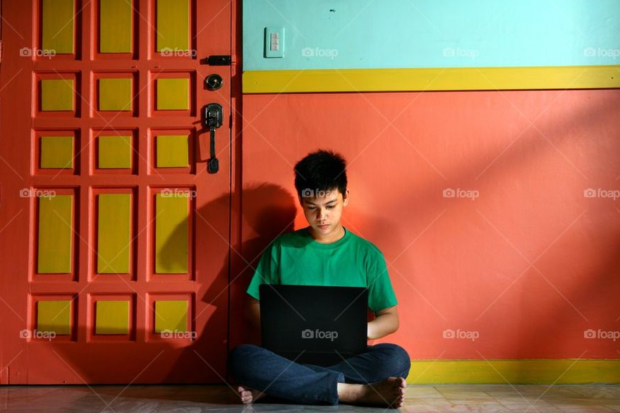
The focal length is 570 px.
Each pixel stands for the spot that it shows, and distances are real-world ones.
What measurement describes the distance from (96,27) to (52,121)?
49 cm

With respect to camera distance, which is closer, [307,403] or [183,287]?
[307,403]

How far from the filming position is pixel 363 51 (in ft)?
8.52

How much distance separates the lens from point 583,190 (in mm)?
2585

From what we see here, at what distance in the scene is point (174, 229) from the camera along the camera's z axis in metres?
2.59

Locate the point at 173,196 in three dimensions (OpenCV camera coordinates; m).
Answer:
(-0.63, -0.04, 2.61)

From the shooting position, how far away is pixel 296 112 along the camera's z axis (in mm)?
2597

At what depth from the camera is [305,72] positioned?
259 cm

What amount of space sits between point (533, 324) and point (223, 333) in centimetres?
139

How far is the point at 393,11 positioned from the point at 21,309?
2179mm

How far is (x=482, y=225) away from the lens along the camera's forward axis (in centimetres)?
257

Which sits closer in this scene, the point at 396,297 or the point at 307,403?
the point at 307,403

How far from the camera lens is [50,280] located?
2592mm

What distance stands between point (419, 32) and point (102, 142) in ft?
5.07

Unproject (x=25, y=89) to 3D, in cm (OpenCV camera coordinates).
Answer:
(-133, -54, 263)

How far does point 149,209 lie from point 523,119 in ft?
5.77

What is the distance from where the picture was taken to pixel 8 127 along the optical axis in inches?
103

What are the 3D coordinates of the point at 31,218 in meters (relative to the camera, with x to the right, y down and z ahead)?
(-1.29, 0.06, 2.61)

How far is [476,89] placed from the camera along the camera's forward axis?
257 cm

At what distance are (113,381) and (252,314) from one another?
2.38 ft
